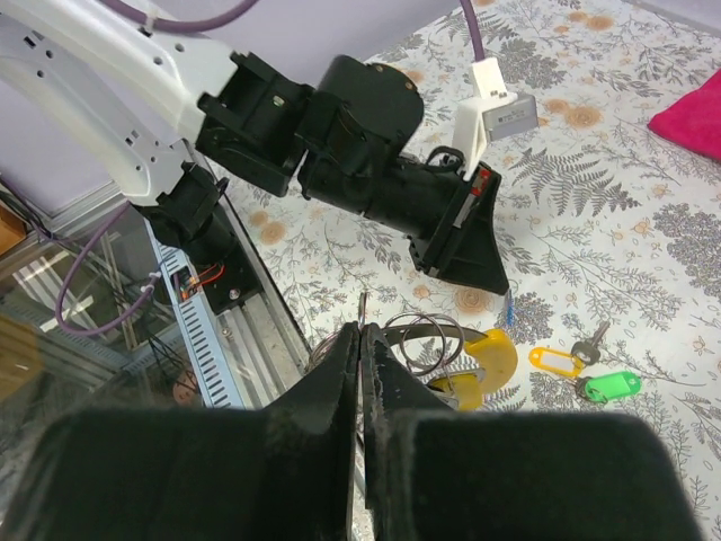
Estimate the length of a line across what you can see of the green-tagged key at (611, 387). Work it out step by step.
Actual span ~ 5.1 cm
Edge pixels: (585, 393), (640, 381)
Apparent span = sqrt((640 - 585)**2 + (393 - 381)**2) = 56 px
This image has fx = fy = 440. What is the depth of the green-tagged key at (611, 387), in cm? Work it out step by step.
Depth = focal length * actual span / apparent span = 440 * 5.1 / 56 = 40.1 cm
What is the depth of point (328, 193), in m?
0.344
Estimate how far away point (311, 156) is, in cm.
33.1
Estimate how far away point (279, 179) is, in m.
0.334
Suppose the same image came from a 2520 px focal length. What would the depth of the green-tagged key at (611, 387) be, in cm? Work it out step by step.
Depth = focal length * actual span / apparent span = 2520 * 5.1 / 56 = 229.5 cm
